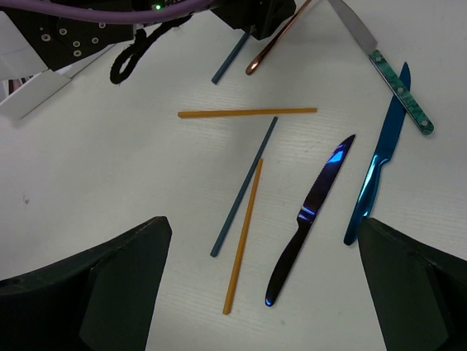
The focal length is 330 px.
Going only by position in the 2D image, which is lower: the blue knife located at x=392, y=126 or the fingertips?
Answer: The fingertips
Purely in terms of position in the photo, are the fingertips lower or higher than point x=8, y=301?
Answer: Higher
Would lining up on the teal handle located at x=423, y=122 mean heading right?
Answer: Yes
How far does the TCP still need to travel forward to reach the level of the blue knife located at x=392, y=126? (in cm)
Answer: 20cm
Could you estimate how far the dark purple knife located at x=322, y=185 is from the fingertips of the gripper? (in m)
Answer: 0.23m
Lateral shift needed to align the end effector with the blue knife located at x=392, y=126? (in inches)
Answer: Right: 6in
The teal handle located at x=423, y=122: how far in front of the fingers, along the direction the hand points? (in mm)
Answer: 185mm
